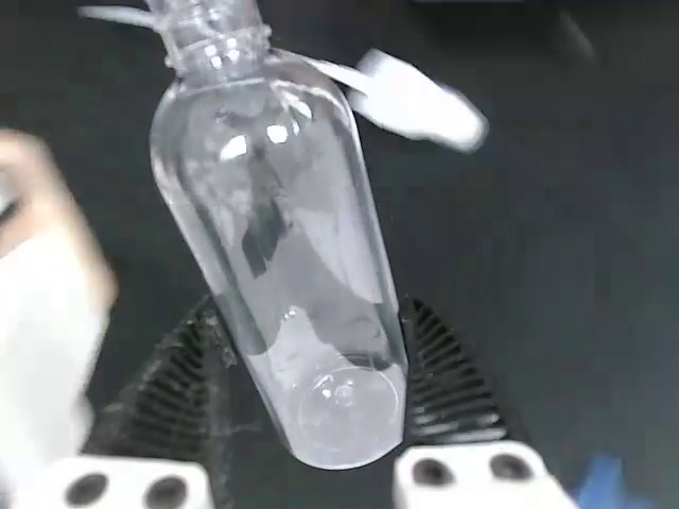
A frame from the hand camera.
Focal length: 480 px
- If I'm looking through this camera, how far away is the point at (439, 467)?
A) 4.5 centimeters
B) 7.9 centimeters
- B) 7.9 centimeters
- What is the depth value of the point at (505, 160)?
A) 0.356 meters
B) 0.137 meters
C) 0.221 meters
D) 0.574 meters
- C) 0.221 meters
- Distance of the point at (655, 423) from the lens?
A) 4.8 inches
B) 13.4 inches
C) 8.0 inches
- B) 13.4 inches
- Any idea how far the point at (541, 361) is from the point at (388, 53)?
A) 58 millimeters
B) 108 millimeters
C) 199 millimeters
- C) 199 millimeters
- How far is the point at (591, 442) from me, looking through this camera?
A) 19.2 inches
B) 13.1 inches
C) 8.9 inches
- B) 13.1 inches
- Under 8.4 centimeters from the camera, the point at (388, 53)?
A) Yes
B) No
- B) No
